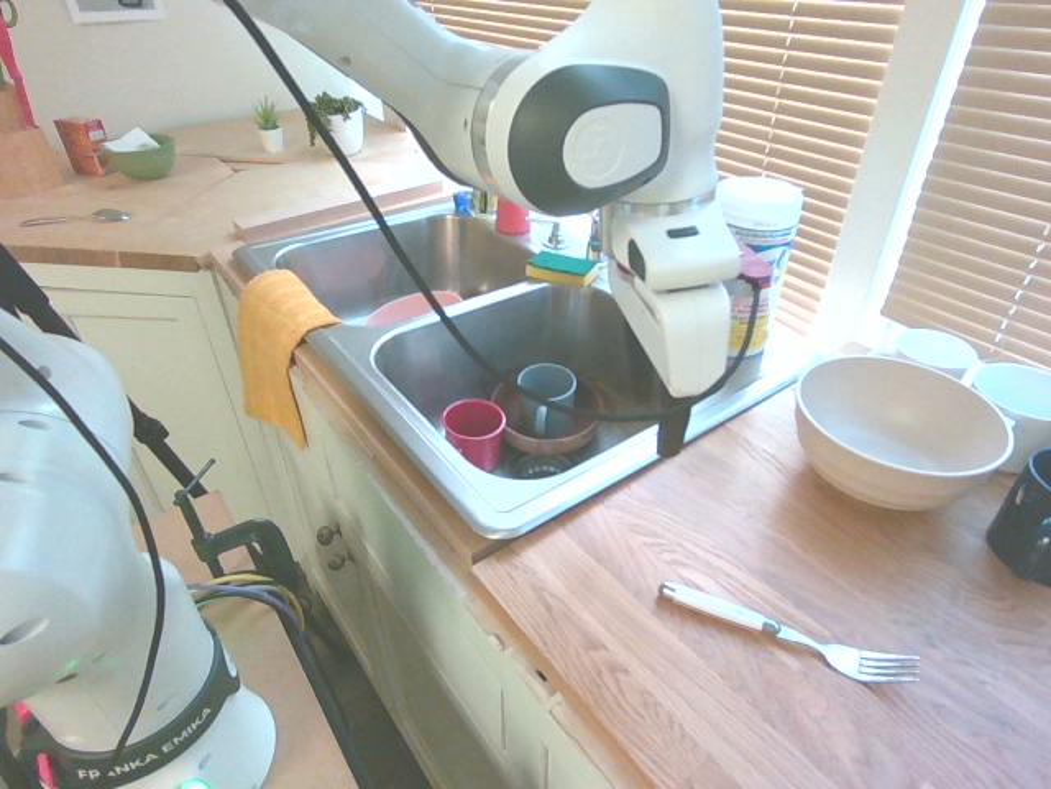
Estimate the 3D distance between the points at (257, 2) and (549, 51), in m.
0.153
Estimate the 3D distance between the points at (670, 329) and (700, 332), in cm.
2.1
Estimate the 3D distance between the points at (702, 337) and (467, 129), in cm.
20.2
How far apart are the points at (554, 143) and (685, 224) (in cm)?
12.4
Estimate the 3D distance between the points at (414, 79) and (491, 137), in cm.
8.6
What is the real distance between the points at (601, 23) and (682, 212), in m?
0.129
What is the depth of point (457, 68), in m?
0.421
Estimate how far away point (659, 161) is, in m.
0.392
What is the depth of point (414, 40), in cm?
40.9
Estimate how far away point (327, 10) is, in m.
0.366
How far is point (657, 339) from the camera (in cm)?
47.3
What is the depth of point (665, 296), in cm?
42.7
